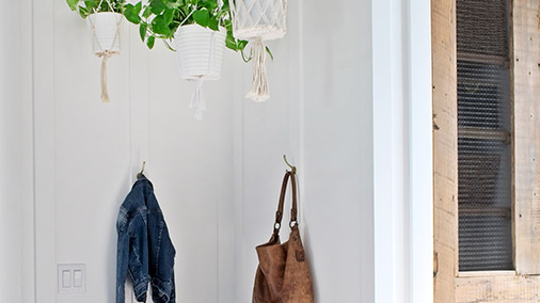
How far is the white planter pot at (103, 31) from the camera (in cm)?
312.7
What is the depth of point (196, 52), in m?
3.023
